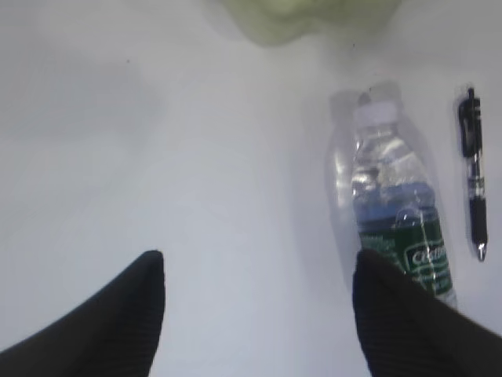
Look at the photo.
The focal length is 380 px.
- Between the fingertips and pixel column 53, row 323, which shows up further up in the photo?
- The fingertips are further up in the photo.
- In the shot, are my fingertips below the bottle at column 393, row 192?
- Yes.
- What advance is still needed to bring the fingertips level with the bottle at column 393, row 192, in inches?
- That'd be 6.2 in.
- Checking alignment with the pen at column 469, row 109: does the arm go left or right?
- From what I can see, right.
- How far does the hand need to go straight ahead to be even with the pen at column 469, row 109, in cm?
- That'd be 21.6 cm.
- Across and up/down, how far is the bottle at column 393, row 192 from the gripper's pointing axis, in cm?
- Go 10.0 cm right and 4.0 cm down.
